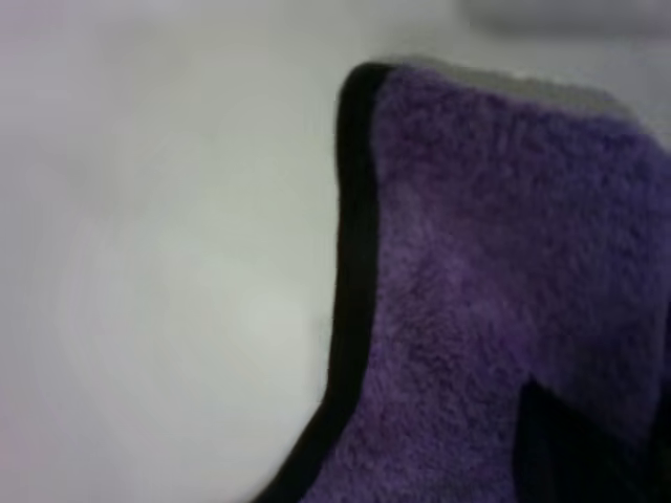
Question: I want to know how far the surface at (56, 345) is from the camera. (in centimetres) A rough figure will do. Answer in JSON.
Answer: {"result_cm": 17}

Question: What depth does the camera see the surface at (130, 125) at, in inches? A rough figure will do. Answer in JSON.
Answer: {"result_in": 6}

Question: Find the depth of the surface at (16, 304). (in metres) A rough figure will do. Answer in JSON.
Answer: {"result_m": 0.16}

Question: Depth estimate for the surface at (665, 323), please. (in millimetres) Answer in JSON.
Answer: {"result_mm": 110}

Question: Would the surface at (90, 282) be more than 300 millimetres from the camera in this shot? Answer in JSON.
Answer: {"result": false}

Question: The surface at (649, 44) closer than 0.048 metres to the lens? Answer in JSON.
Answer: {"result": false}

